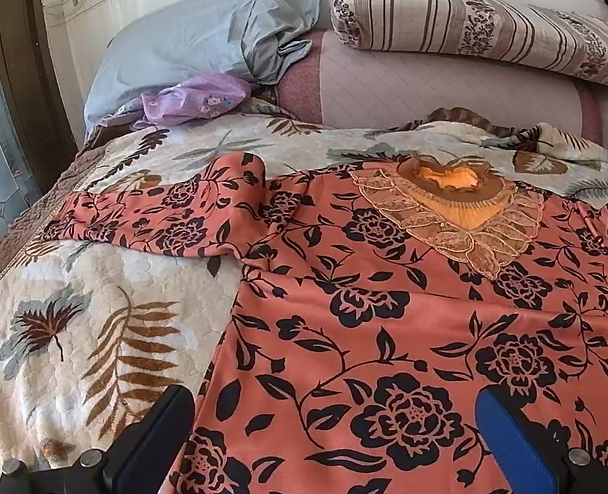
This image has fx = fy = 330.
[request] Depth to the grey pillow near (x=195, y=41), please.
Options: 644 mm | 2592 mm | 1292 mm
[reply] 644 mm
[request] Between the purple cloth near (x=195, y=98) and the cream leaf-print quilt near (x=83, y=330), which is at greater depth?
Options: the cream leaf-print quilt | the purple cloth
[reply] the purple cloth
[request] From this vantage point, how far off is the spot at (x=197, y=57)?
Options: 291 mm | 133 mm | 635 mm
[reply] 635 mm
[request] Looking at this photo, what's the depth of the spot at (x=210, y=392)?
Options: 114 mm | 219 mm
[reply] 219 mm
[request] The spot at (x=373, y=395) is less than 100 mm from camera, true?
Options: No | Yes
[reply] No
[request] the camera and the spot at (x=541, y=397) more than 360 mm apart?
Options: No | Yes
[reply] No
